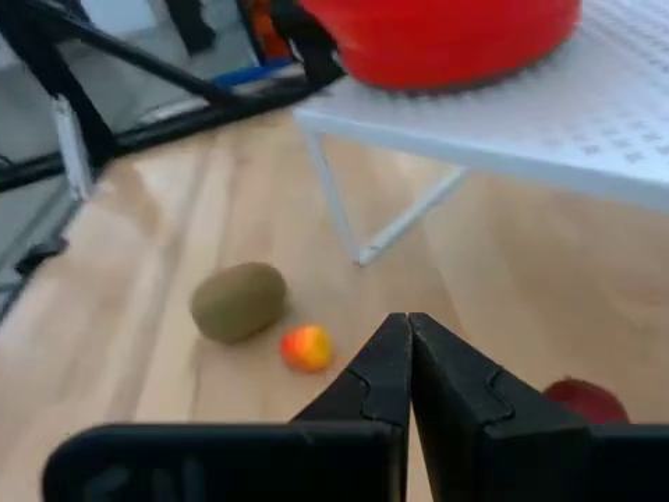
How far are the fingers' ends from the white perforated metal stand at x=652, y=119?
15 cm
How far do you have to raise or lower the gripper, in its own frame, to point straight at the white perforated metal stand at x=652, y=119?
4 cm up
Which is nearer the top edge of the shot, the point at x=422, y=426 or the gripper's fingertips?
the gripper's fingertips
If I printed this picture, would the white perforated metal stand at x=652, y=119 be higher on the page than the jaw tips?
yes
